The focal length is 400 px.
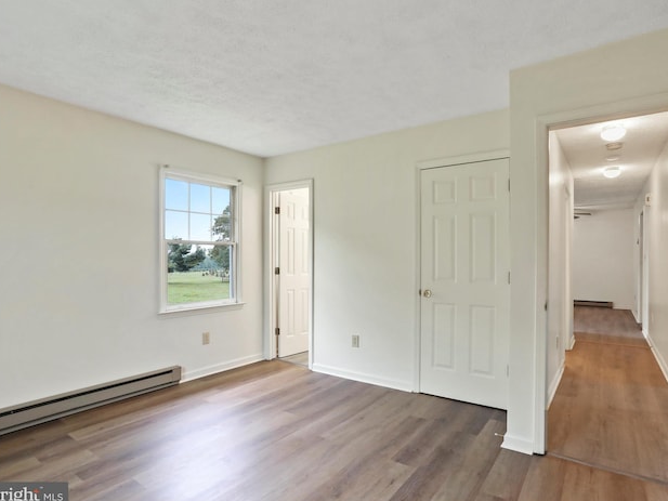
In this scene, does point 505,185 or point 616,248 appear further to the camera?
point 616,248

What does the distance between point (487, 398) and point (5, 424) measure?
3.67 m

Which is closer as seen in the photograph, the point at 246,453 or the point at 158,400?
the point at 246,453

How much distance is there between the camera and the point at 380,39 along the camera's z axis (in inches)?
88.6

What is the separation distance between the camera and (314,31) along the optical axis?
85.4 inches

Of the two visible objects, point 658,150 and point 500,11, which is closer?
point 500,11

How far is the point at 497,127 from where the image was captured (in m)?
3.33

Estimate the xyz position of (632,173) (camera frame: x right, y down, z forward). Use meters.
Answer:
(4.19, -1.08, 5.60)

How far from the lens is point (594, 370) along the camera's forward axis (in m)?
4.50

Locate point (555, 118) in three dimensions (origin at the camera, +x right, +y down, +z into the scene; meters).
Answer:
(1.40, -0.83, 2.52)

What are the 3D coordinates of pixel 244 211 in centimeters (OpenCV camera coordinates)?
(-106, -46, 466)

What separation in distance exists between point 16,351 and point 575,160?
19.2ft

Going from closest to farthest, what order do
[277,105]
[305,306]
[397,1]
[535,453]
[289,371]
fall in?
[397,1]
[535,453]
[277,105]
[289,371]
[305,306]

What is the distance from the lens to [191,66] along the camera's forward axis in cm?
254

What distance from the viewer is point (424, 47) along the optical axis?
2.33 m

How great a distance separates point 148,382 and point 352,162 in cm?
292

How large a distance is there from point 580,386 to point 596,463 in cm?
169

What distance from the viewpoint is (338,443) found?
2731mm

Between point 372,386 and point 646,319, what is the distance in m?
5.21

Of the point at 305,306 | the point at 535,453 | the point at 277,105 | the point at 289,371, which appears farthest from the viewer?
the point at 305,306

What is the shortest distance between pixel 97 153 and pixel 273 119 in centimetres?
152

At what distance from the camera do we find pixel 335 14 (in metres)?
2.01

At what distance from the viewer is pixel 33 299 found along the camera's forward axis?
9.76 ft
